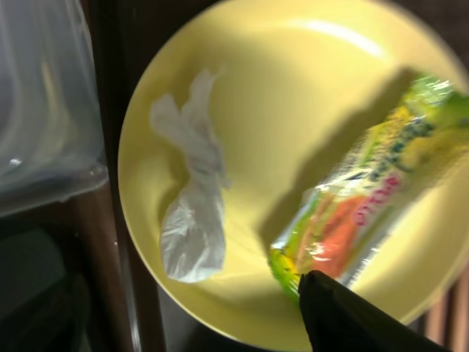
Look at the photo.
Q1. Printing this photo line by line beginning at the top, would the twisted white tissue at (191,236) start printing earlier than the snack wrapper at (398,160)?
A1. no

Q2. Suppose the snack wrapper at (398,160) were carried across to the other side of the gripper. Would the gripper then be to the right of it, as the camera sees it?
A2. yes

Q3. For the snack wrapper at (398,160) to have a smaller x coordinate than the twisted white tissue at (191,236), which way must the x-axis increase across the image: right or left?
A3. left

